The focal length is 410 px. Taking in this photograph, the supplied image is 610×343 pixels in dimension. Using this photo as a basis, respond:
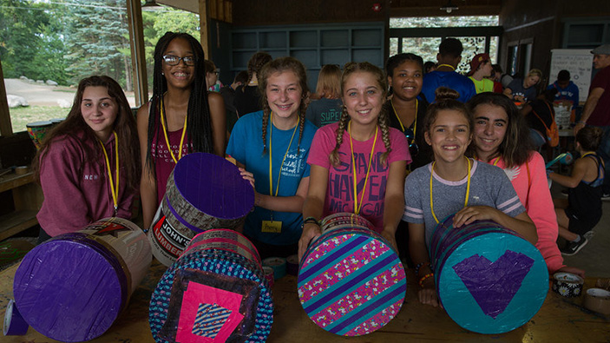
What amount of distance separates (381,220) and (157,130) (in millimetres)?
1110

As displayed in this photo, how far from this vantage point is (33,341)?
1.20 metres

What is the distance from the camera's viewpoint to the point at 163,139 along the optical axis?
1926 mm

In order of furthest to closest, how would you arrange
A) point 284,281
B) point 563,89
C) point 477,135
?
point 563,89, point 477,135, point 284,281

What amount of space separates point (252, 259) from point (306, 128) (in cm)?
91

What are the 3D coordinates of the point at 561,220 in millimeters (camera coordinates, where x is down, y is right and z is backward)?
(433, 2289, -3654)

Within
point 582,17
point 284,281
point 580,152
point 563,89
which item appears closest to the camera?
point 284,281

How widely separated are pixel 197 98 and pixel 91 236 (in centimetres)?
98

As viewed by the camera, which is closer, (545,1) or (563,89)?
(563,89)

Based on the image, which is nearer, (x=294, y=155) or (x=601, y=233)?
(x=294, y=155)

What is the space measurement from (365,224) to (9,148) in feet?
11.8

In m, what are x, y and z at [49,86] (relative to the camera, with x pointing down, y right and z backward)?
(-0.87, -2.63, -4.21)

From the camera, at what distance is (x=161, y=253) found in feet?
4.51

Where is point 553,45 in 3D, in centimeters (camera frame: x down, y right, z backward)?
(-287, 567, -936)

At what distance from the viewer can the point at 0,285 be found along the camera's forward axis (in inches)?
59.8

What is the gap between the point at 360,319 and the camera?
47.0 inches

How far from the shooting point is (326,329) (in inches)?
47.6

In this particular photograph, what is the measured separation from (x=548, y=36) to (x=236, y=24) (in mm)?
7396

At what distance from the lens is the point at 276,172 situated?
6.14ft

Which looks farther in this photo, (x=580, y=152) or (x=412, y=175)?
(x=580, y=152)

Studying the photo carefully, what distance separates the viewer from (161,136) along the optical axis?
1.93m

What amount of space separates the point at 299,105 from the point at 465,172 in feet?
2.52

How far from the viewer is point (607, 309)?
50.6 inches
